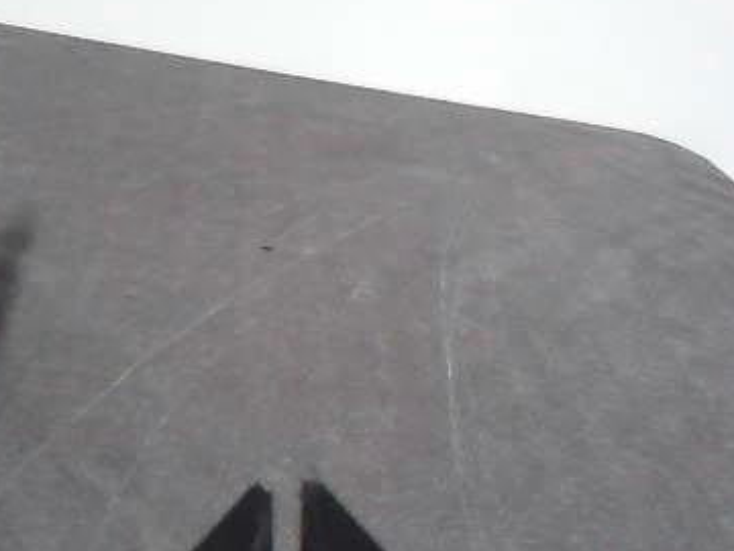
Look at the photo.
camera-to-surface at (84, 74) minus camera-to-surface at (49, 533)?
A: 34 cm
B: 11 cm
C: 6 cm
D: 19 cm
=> A
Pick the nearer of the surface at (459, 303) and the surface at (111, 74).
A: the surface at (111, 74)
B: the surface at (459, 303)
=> B
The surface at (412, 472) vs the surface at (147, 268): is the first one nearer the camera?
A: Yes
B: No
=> A
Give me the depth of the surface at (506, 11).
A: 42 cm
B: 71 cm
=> B
